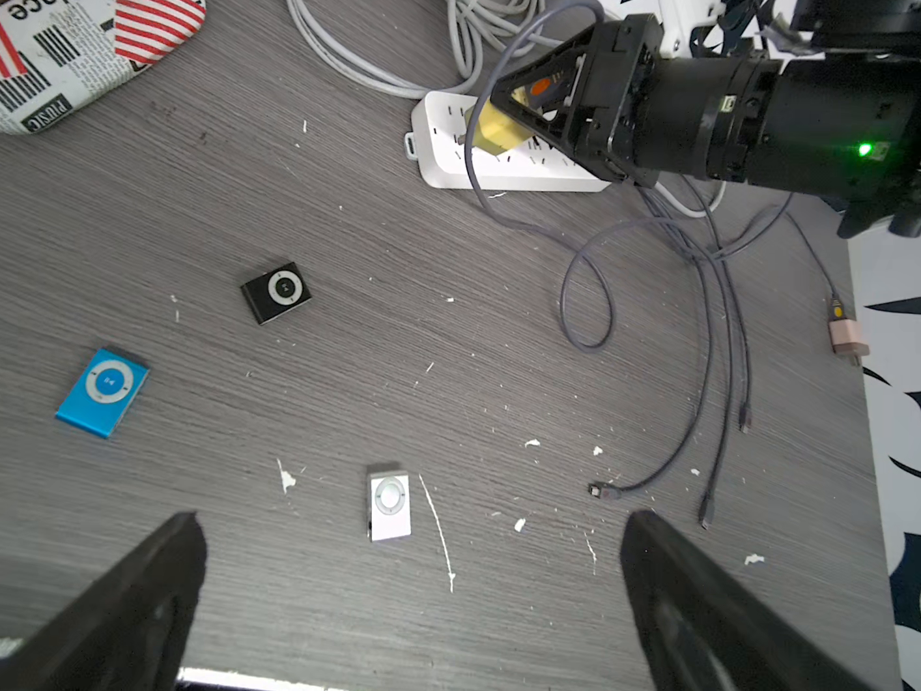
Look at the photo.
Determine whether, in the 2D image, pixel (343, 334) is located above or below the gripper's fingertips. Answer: above
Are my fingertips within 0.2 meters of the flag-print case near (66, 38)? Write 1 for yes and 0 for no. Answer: 0
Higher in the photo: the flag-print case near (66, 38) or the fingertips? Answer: the flag-print case near (66, 38)
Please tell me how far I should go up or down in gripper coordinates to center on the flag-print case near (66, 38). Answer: up by 0.097 meters
